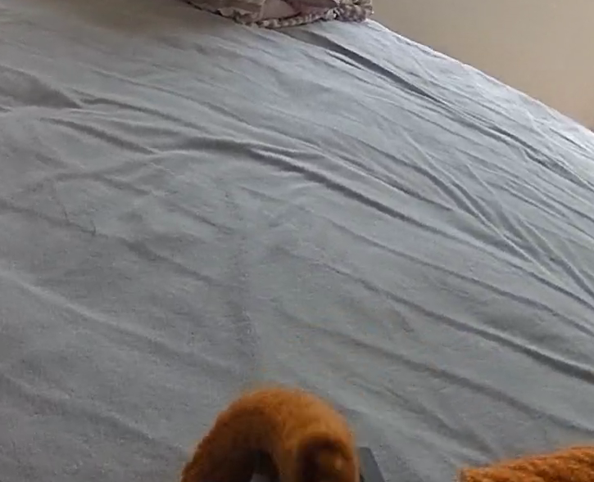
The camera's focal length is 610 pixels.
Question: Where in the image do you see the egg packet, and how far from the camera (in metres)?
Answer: egg packet not visible

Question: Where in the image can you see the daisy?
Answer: can't see any daisy

